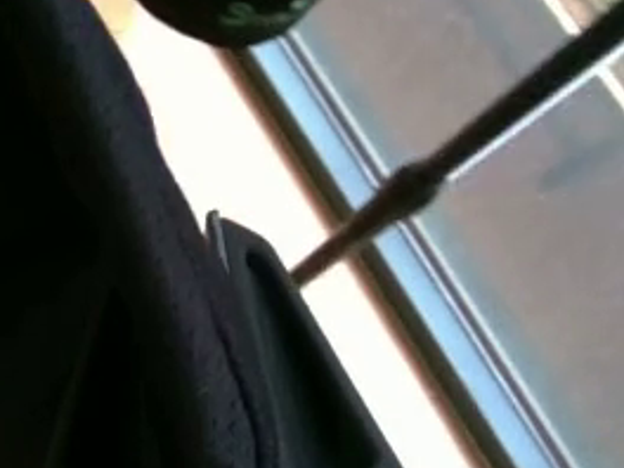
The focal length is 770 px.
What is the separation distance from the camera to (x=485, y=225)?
4.913ft

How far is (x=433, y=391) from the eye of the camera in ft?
5.006

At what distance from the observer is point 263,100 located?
5.029 ft

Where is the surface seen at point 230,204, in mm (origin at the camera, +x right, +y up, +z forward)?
(-149, 52, 1438)

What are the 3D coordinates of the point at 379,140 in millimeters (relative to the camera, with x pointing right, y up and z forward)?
(124, 175, 1559)

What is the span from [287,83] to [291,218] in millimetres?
268

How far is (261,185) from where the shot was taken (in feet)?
4.808

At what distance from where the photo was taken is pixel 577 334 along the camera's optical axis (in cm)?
143.8

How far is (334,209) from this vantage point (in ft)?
4.980

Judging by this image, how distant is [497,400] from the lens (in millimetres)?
1544

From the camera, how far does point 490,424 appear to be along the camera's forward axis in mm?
1514

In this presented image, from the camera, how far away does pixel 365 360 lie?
1481 millimetres

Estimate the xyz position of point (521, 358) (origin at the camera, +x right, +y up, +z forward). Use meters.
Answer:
(0.381, -0.236, 1.538)
